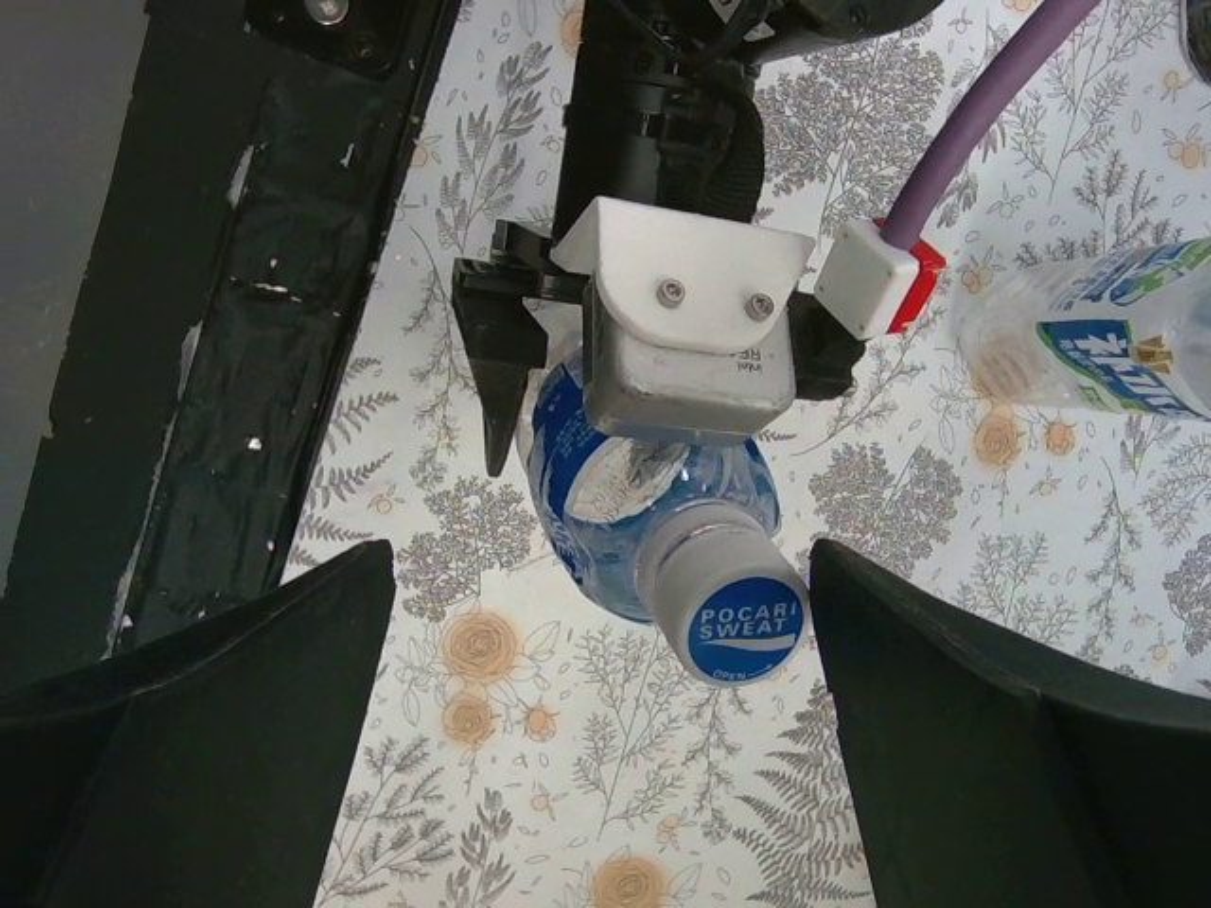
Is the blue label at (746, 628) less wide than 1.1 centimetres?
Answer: No.
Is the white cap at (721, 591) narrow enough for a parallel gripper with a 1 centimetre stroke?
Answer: No.
